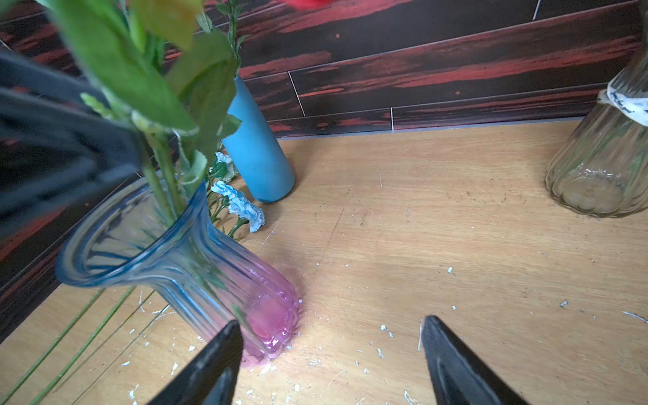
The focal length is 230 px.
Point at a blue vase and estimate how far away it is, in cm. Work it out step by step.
Position in the image: (253, 146)
Edges: (229, 154), (271, 130)
Size in pixels = √((271 − 229)² + (154 − 130)²) = 48 px
Actual size ≈ 8.5 cm
Depth = focal length × actual size ÷ size in pixels = 230 × 8.5 ÷ 48 = 40.7 cm
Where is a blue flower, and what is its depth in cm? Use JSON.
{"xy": [241, 207], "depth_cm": 40.1}
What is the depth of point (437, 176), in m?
0.40
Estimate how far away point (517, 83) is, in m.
0.41
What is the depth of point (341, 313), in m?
0.29
